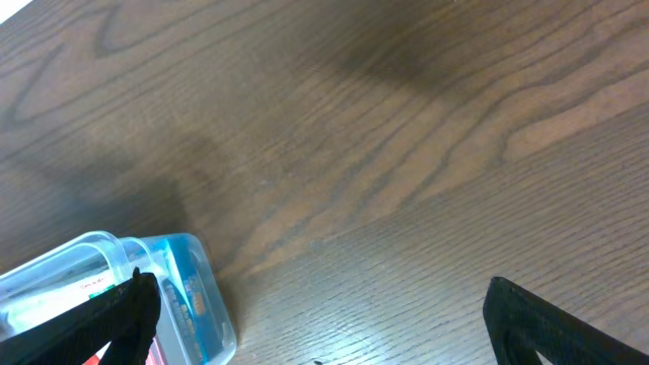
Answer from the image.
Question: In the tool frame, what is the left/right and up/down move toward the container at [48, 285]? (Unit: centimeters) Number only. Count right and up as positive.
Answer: (-19, -9)

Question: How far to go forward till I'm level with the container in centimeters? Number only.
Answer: 10

